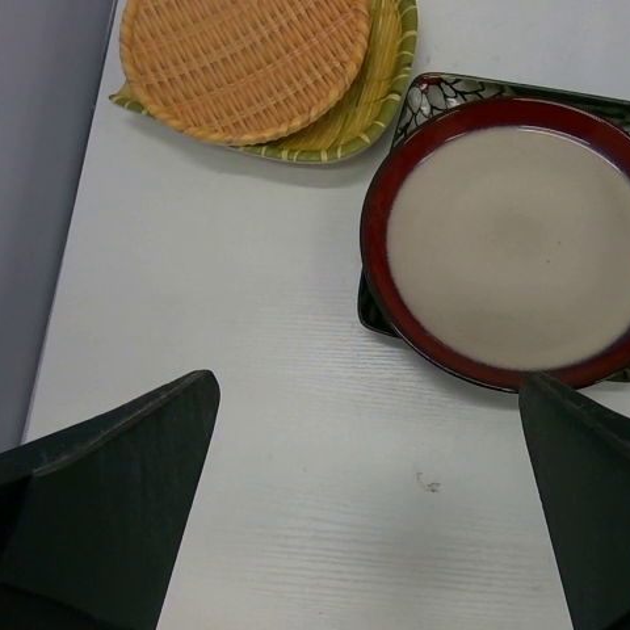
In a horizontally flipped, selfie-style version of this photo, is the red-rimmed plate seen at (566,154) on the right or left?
Left
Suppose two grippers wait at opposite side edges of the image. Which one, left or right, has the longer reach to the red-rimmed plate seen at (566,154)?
Left
